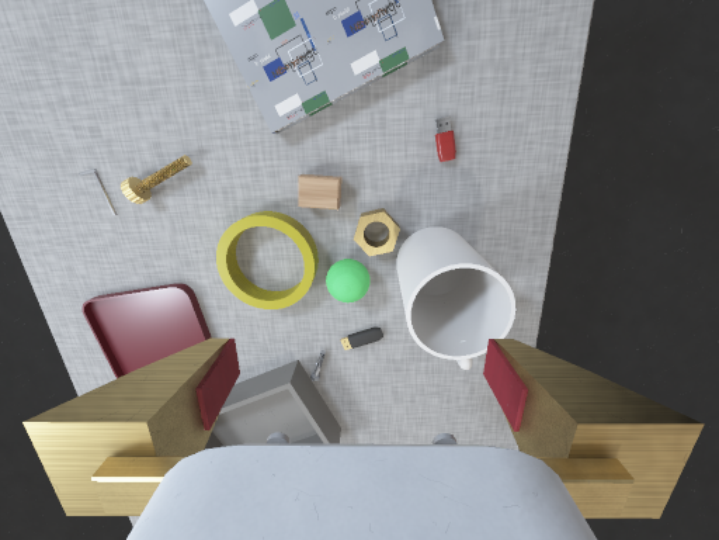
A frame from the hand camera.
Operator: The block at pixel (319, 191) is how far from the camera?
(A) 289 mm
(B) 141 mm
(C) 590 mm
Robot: A
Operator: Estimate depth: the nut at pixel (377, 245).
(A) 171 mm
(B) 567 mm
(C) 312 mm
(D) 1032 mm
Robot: C
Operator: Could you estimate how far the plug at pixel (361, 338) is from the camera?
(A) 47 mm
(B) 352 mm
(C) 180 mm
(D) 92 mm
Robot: B
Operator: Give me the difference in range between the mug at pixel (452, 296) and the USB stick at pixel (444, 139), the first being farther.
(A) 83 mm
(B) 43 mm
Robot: B
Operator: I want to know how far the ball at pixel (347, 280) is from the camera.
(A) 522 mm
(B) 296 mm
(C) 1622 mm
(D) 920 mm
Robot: B
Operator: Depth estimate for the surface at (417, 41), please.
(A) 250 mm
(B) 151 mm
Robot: A
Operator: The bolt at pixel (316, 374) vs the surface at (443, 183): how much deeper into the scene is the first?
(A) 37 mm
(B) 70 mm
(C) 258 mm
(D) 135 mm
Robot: B
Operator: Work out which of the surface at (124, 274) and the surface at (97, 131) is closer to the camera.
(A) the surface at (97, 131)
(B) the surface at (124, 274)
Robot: A
